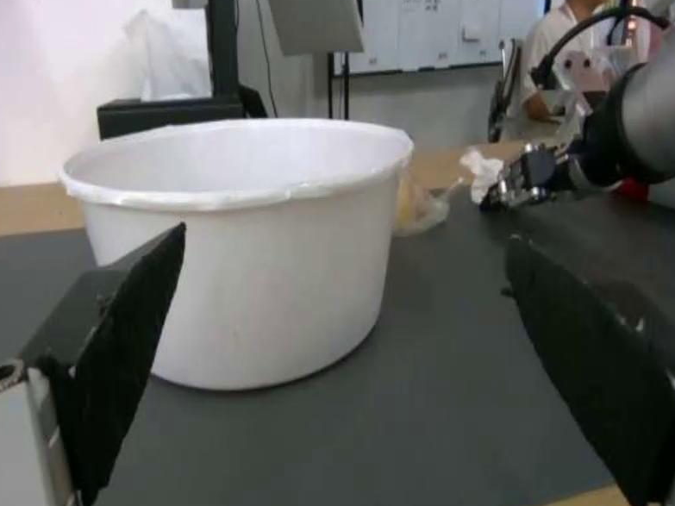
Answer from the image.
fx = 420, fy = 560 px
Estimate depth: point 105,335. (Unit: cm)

About 8.7 centimeters

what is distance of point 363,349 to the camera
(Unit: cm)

About 27.7 centimeters

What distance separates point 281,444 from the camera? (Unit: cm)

About 21.0 centimeters

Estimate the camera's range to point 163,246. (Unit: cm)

About 11.7 centimeters

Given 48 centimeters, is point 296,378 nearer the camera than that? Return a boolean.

True

